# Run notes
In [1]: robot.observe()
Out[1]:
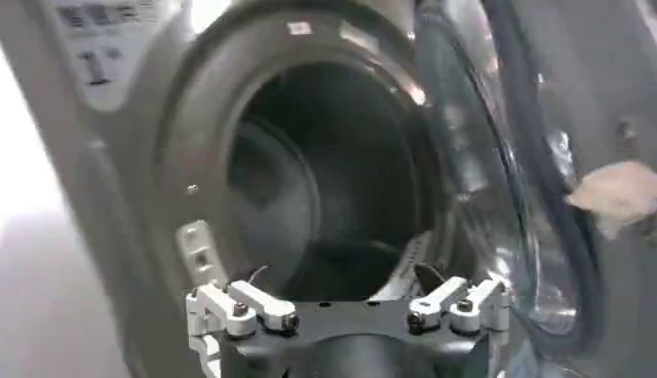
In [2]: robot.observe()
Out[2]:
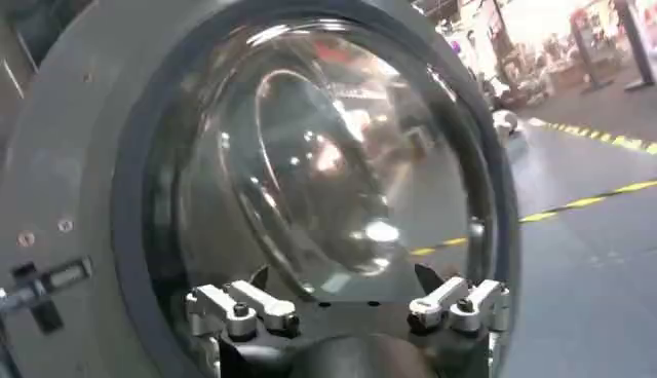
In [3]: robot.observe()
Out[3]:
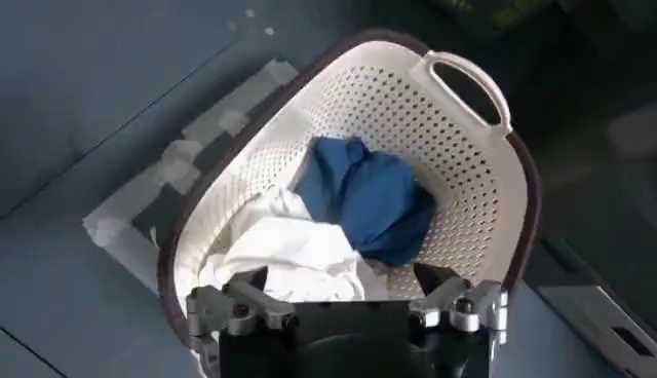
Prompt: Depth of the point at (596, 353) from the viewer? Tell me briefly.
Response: The depth is 68.1cm.

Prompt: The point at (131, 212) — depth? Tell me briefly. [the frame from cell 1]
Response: About 35.3cm.

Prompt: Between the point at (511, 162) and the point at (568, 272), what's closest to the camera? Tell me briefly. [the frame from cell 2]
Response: The point at (568, 272) is nearer the lens.

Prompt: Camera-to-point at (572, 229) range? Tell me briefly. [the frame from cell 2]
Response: Depth: 131.7cm.

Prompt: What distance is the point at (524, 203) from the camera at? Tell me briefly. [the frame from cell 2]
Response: 182.9cm or so.

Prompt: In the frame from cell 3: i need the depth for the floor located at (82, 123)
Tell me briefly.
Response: Maybe 49.1cm.

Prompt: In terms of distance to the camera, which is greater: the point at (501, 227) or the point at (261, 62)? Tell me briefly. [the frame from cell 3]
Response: Probably the point at (261, 62).

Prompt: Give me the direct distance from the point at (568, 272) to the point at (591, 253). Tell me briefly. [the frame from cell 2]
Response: Approximately 12.1cm.

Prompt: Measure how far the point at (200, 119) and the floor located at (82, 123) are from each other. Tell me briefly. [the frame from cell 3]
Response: 16.4cm or so.

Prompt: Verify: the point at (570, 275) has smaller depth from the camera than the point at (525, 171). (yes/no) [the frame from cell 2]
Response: yes

